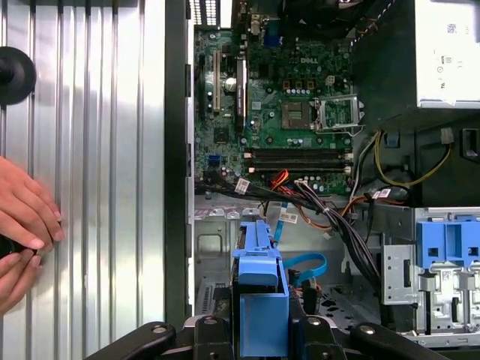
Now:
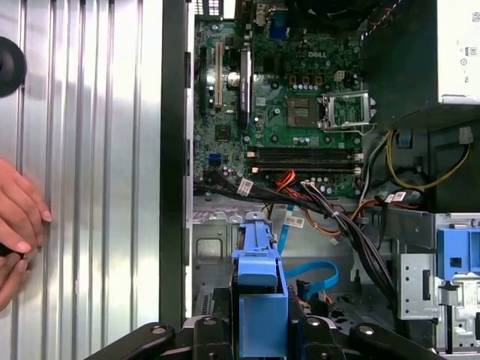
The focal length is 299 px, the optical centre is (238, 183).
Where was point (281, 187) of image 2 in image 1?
[276, 185]
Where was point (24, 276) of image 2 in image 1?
[37, 271]
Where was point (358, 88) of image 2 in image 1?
[347, 92]
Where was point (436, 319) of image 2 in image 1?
[416, 303]
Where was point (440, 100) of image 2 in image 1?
[419, 105]
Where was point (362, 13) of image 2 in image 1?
[349, 22]
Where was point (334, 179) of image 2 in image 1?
[326, 178]
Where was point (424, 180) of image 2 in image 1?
[410, 177]
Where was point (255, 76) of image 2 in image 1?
[251, 81]
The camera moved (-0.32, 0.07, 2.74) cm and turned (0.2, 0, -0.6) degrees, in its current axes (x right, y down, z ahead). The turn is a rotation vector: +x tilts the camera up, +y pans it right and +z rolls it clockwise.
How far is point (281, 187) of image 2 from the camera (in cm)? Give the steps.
Same point in image 1: (276, 185)
Lens distortion: small
Corrected for the turn = (276, 185) rotated by (-0.2, 0, 0.6) degrees = (276, 186)
Parallax in x = 276 - 281 = -5 px, too small to triangulate
Estimated depth: about 34.9 cm
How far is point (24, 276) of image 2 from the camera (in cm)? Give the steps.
Same point in image 1: (37, 271)
Lens distortion: small
Corrected for the turn = (37, 271) rotated by (-0.2, 0, 0.6) degrees = (36, 270)
Parallax in x = 36 - 24 = 12 px
Pixels from centre = 36 - 238 = -202 px
Depth = (focal length * move right - pixels from centre * move ahead) / parallax = (299 * (-0.32) - (-202) * 2.74) / 12 = (-95.68 - (-553.48)) / 12 = 457.8 / 12 = 38.1 cm
